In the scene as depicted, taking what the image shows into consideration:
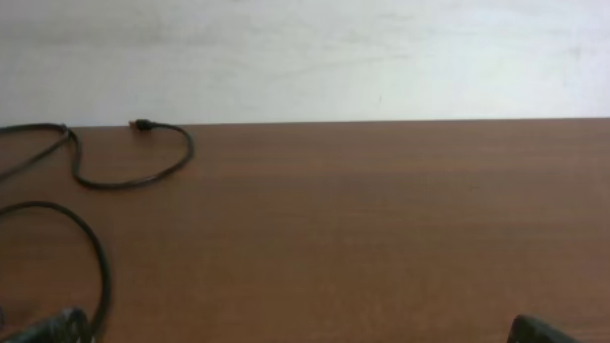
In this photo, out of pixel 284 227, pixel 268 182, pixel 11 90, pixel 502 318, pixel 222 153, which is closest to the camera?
pixel 502 318

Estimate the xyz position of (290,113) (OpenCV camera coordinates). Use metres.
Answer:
(-0.019, -0.081, 0.611)

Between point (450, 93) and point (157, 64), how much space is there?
0.398 m

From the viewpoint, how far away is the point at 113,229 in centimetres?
40.1

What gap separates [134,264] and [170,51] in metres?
0.311

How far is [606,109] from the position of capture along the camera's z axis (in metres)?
0.622

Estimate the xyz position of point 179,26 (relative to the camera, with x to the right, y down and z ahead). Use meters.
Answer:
(-0.157, -0.183, 0.551)

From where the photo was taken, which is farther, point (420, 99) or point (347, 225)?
point (420, 99)

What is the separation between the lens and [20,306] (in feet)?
1.057

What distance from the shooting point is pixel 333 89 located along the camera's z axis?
23.48 inches

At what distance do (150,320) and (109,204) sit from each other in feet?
0.563

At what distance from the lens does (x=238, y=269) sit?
1.167 feet

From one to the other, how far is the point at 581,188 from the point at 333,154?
27.3cm

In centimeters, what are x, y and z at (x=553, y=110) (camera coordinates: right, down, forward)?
(35.7, -8.8, 62.0)

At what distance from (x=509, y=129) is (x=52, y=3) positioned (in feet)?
1.993

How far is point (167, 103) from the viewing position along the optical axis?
599 millimetres

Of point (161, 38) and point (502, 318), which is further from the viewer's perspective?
point (161, 38)

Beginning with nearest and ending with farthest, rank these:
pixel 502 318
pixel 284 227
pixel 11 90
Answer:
pixel 502 318 < pixel 284 227 < pixel 11 90

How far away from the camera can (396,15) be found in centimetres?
55.2

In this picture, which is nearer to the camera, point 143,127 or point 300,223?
point 300,223

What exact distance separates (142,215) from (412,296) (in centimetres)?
26.3

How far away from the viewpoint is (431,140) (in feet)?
1.841

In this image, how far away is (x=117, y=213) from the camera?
425 mm
